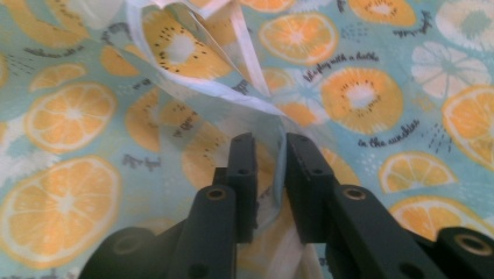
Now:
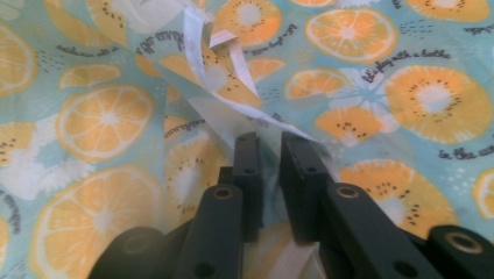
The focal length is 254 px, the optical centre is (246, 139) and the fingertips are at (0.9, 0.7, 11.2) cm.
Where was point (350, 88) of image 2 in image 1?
[291, 86]
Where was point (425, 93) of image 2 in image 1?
[354, 92]
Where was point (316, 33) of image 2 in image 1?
[268, 37]
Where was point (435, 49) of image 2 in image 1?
[367, 52]
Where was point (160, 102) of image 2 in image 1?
[122, 100]
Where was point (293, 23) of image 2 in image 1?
[249, 27]
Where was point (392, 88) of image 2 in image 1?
[327, 87]
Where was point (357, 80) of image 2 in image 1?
[298, 79]
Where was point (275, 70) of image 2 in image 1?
[229, 70]
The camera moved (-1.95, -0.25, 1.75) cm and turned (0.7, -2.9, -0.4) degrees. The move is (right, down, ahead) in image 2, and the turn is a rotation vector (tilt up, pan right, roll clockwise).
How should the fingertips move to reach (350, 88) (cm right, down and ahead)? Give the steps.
Same point in image 1: (291, 86)
Lens distortion: small
With the camera's turn undone = (291, 86) rotated by (-0.7, 2.9, 0.4) degrees = (305, 89)
Disparity in x = 305 - 350 = -45 px
Pixels from centre = 305 - 246 = 59 px
Depth = (focal length * move right - pixels from centre * move ahead) / disparity = (254 * (-1.95) - 59 * 1.75) / (-45) = (-495.3 - 103.25) / (-45) = -598.55 / (-45) = 13.3 cm
Right of the camera = (x - centre x) * depth / focal length = (350 - 246) * 13.3 / 254 = 5.4 cm
Down from the camera = (y - centre y) * depth / focal length = (88 - 139) * 13.3 / 254 = -2.7 cm
Offset = (right, down, depth) - fingertips = (5.4, -2.7, 13.3) - (0.9, 0.7, 11.2) = (4.5, -3.4, 2.1) cm
Is that point where the fingertips would close? no
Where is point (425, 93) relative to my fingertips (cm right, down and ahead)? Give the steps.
Same point in image 1: (354, 92)
Lens distortion: small
With the camera's turn undone = (354, 92) rotated by (-0.7, 2.9, 0.4) degrees = (370, 95)
Disparity in x = 370 - 425 = -55 px
Pixels from centre = 370 - 246 = 124 px
Depth = (focal length * move right - pixels from centre * move ahead) / disparity = (254 * (-1.95) - 124 * 1.75) / (-55) = (-495.3 - 217) / (-55) = -712.3 / (-55) = 13.0 cm
Right of the camera = (x - centre x) * depth / focal length = (425 - 246) * 13.0 / 254 = 9.2 cm
Down from the camera = (y - centre y) * depth / focal length = (93 - 139) * 13.0 / 254 = -2.4 cm
Offset = (right, down, depth) - fingertips = (9.2, -2.4, 13.0) - (0.9, 0.7, 11.2) = (8.3, -3.1, 1.8) cm
Is that point where the fingertips would close? no
